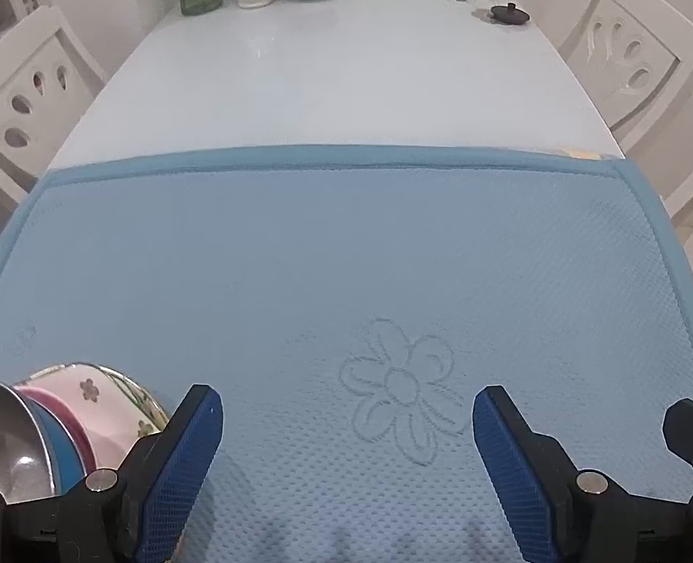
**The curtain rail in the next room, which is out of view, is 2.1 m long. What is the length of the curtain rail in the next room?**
The curtain rail in the next room is 2.1 m long.

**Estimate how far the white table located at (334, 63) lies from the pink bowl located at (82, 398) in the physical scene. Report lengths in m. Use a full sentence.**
The actual distance between the pink bowl located at (82, 398) and the white table located at (334, 63) is close to 0.542 m.

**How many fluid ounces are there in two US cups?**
There are 16 US fluid ounces in two US cups.

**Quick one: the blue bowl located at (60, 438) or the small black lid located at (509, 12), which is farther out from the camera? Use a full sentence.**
Of the two, the small black lid located at (509, 12) and the blue bowl located at (60, 438), the farther is the small black lid.

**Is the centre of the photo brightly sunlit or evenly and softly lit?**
Evenly and softly lit.

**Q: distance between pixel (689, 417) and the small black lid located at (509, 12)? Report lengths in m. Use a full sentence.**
As the crow flies, pixel (689, 417) to the small black lid located at (509, 12) is 0.832 m.

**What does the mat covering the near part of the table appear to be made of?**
The mat appears to be made of a textured, quilted fabric.

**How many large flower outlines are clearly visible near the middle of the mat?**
One.

